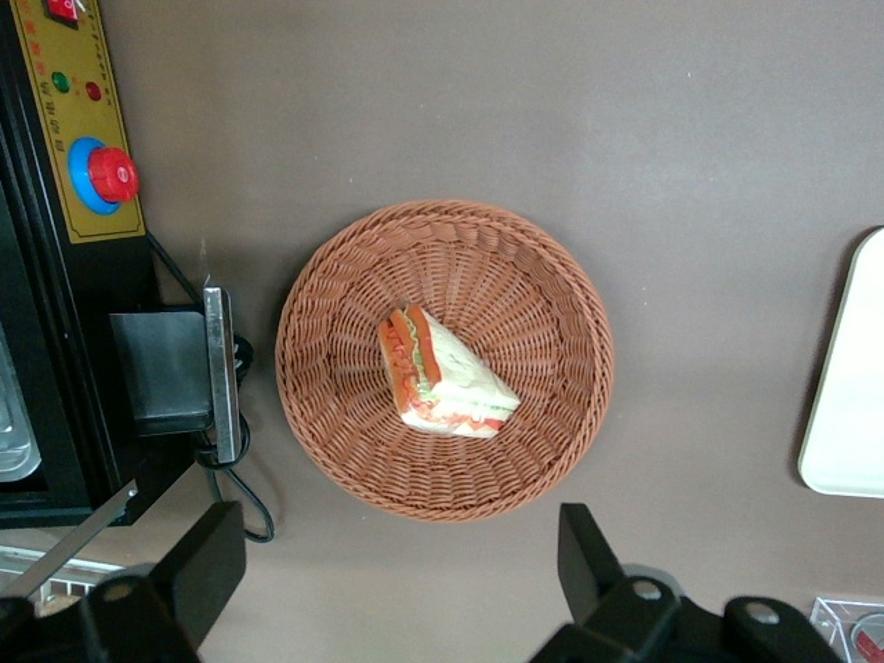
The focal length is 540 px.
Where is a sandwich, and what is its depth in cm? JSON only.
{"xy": [442, 372], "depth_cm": 39.7}
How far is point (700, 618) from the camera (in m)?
0.10
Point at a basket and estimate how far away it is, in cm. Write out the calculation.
Pixel: (347, 276)
Edges: (275, 361), (613, 361)
Size in the image = 613 − 275 = 338 px
Actual size ≈ 29.4 cm
Depth = focal length × actual size ÷ size in the image = 540 × 29.4 ÷ 338 = 47.0 cm
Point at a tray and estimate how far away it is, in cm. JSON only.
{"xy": [850, 401], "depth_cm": 51.5}
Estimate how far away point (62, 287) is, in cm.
37.9
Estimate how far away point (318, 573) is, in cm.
59.2
